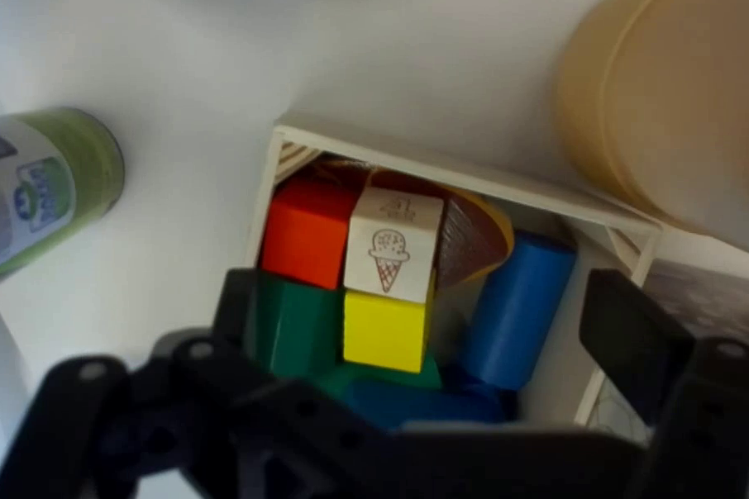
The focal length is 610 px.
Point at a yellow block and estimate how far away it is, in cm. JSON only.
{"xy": [386, 323], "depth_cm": 22.1}
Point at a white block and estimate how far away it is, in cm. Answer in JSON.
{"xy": [393, 230], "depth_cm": 20.9}
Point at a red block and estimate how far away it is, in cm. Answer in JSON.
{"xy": [305, 236], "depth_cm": 21.6}
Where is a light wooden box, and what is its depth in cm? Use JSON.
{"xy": [614, 235], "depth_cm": 20.7}
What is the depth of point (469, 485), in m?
0.079
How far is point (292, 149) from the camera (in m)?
0.203
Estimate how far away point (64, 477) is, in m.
0.084
